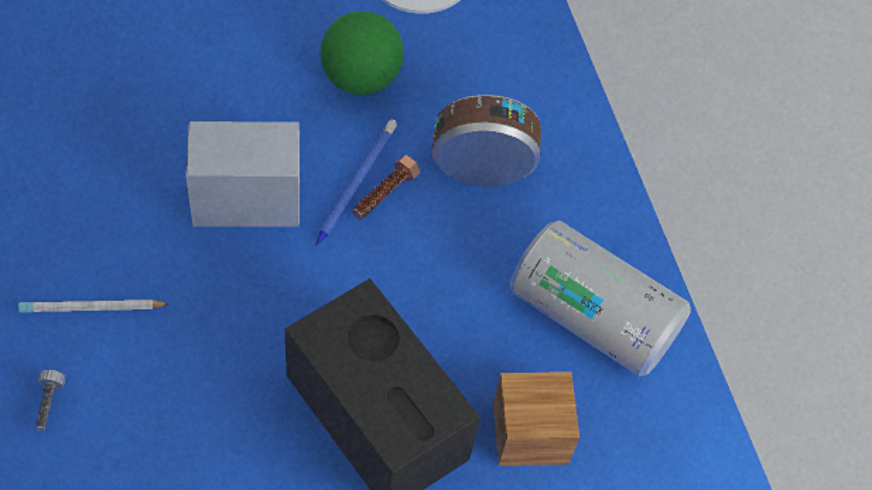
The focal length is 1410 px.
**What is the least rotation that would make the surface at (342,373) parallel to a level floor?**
About 0 degrees

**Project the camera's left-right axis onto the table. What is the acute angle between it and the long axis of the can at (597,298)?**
About 36 degrees

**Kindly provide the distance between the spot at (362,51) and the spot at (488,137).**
About 5.2 inches

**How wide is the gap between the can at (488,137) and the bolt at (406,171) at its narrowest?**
About 0.6 inches

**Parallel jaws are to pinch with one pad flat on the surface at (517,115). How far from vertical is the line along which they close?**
About 29 degrees

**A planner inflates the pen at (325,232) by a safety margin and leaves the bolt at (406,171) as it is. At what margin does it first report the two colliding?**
About 0.3 inches

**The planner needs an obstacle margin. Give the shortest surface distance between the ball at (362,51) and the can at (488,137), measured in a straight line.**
About 2.4 inches

